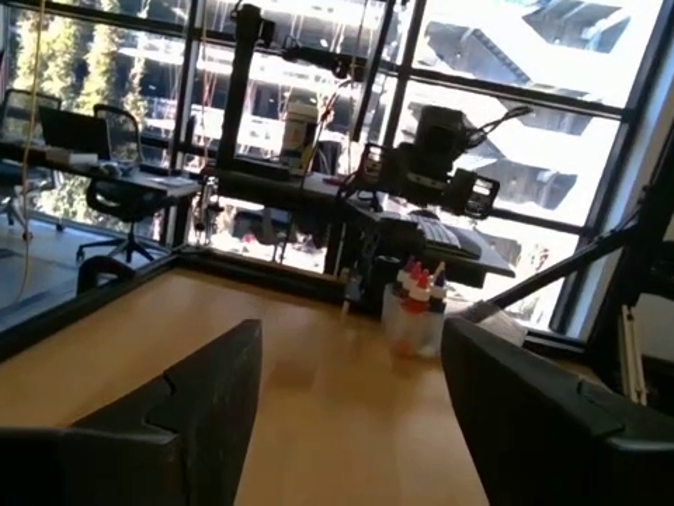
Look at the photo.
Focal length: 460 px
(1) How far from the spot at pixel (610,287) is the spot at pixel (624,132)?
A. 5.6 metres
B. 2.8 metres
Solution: B
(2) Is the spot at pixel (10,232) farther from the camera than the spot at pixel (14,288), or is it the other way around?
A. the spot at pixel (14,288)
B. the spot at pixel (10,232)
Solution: B
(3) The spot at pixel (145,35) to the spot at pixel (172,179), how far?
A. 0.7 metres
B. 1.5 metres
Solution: B
